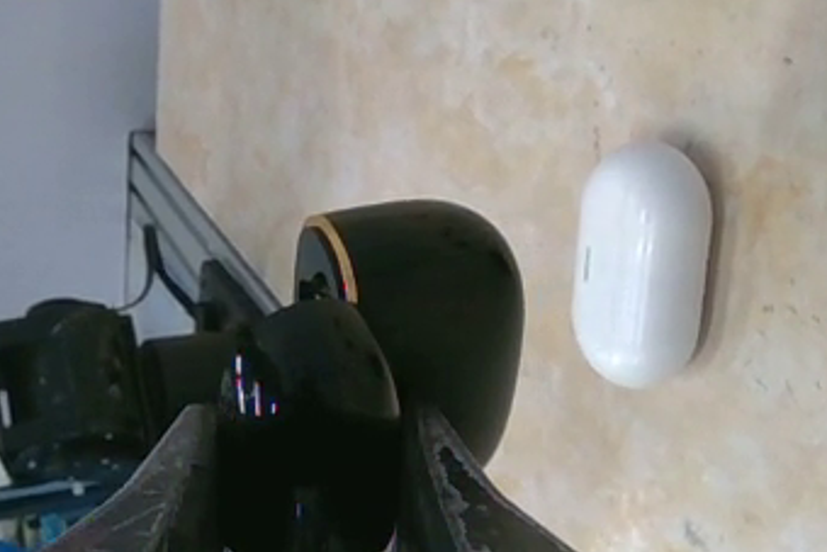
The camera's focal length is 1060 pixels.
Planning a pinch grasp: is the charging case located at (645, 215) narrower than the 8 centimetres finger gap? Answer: yes
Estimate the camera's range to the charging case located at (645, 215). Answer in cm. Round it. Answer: 27 centimetres
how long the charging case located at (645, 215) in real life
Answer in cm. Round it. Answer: 6 centimetres
